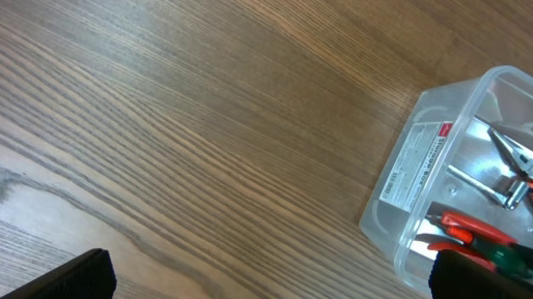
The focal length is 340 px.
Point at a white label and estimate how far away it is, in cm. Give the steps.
Location: (427, 133)
Edges: (393, 205), (433, 123)
Size in pixels = √((433 - 393)² + (205 - 123)²) = 91 px
Real size ≈ 7.9 cm
Distance from the camera = focal length × real size / size in pixels = 340 × 7.9 / 91 = 29.5 cm
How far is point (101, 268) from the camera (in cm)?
9.0
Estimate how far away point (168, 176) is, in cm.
31.0
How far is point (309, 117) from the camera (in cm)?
32.7
